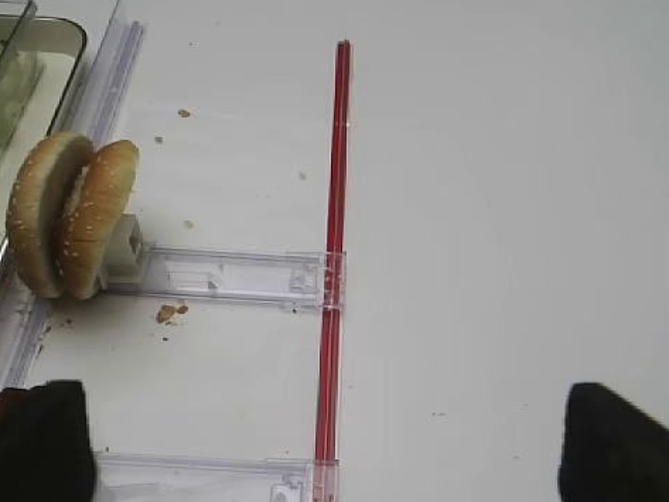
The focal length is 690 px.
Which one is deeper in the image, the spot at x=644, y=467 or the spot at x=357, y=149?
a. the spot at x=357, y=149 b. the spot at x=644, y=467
a. the spot at x=357, y=149
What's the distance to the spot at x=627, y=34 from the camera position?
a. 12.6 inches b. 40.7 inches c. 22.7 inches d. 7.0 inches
c. 22.7 inches
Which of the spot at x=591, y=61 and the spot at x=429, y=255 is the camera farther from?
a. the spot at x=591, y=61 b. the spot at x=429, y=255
a. the spot at x=591, y=61
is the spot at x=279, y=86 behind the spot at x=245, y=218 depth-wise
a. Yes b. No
a. Yes
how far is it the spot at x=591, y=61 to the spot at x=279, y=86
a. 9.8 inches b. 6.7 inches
a. 9.8 inches
